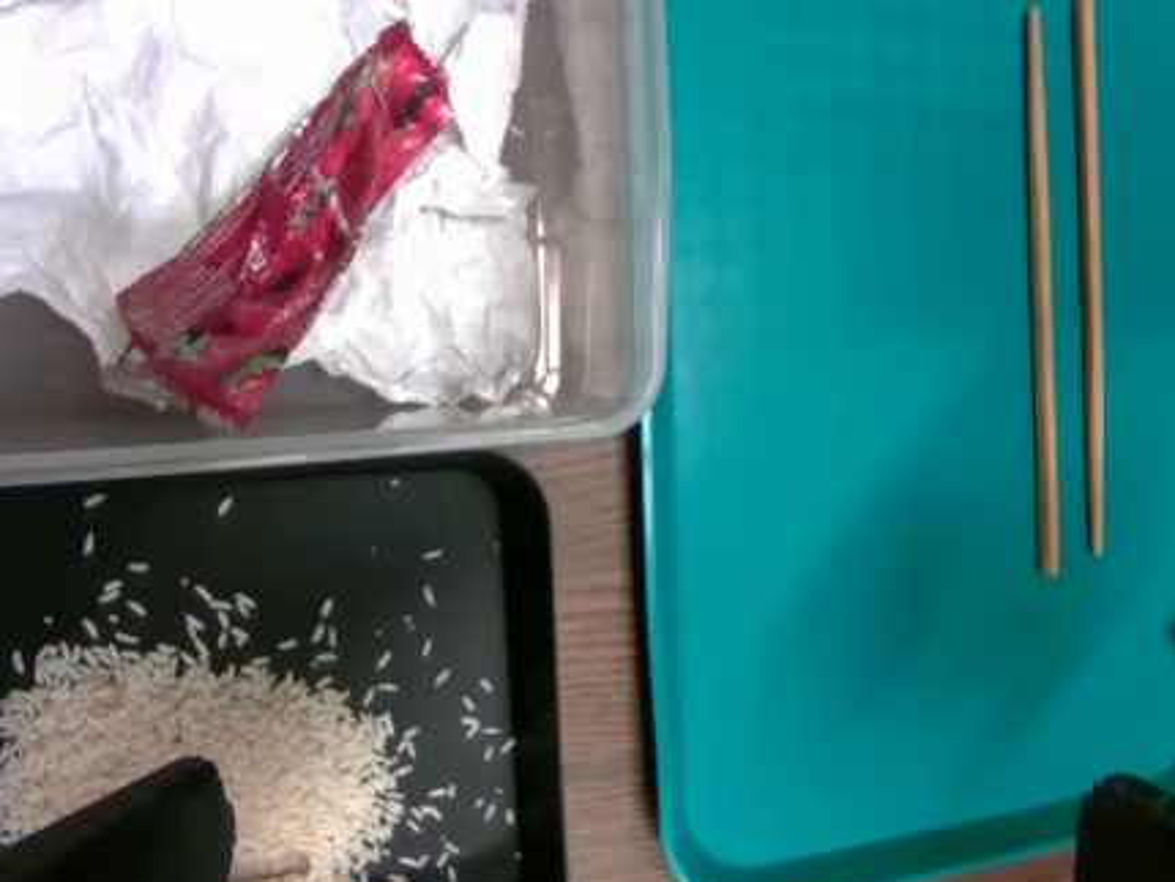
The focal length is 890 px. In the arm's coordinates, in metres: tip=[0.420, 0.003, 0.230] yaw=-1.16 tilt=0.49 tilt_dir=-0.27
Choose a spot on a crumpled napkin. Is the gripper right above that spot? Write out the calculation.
Crumpled napkin: at (28, 137)
Spot straight below the gripper: (446, 536)
Offset right in the picture: about -0.119 m
Offset up in the picture: about 0.122 m
Picture right, in the arm's axes = (cos(yaw), sin(yaw)) = (cos(-1.16), sin(-1.16)) = (0.399, -0.917)
Picture up, in the arm's axes = (-sin(yaw), cos(yaw)) = (0.917, 0.399)
Move = offset right * picture right + offset up * picture up = -0.119 * (0.399, -0.917) + 0.122 * (0.917, 0.399) = (0.064, 0.158) m
Target = tip + move = (0.420, 0.003) + (0.064, 0.158) = (0.484, 0.161) m
Length of the move = sqrt(0.064^2 + 0.158^2) = 0.170 m
Lined up (within 0.02 m)? 0.170 >= 0.02, so no
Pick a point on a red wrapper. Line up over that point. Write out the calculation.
Red wrapper: at (288, 225)
Spot straight below the gripper: (446, 536)
Offset right in the picture: about -0.048 m
Offset up in the picture: about 0.096 m
Picture right, in the arm's axes = (cos(yaw), sin(yaw)) = (cos(-1.16), sin(-1.16)) = (0.399, -0.917)
Picture up, in the arm's axes = (-sin(yaw), cos(yaw)) = (0.917, 0.399)
Move = offset right * picture right + offset up * picture up = -0.048 * (0.399, -0.917) + 0.096 * (0.917, 0.399) = (0.069, 0.082) m
Target = tip + move = (0.420, 0.003) + (0.069, 0.082) = (0.489, 0.085) m
Length of the move = sqrt(0.069^2 + 0.082^2) = 0.107 m
Lined up before the move (within 0.02 m)? 0.107 >= 0.02, so no
